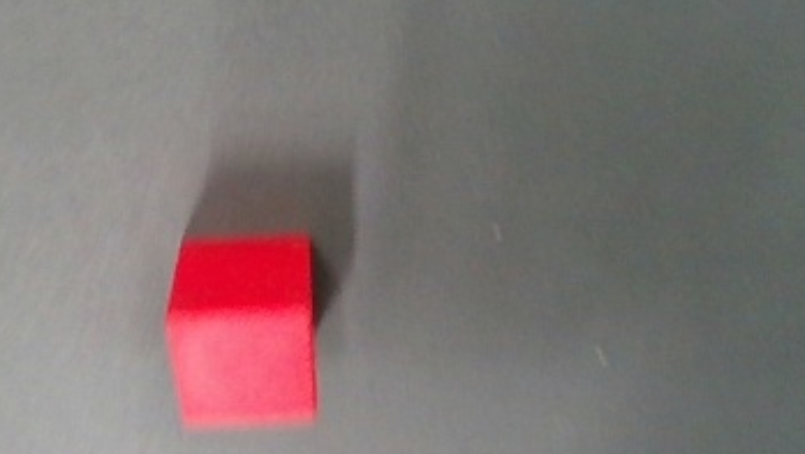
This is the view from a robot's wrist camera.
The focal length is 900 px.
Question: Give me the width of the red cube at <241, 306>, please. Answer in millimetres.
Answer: 34 mm

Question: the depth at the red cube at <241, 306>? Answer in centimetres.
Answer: 21.1 cm

